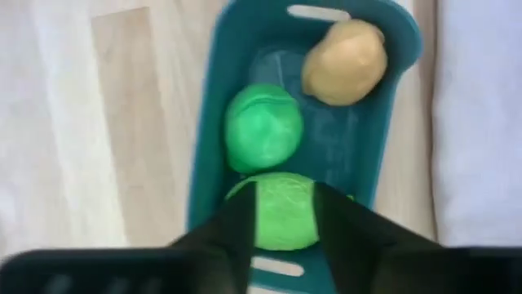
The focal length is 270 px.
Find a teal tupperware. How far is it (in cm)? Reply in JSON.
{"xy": [265, 39], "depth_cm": 16.9}
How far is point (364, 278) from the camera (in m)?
0.07
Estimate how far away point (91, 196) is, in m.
0.21
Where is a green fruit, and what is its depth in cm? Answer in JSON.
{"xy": [263, 122], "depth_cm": 14.4}
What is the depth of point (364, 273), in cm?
6.6
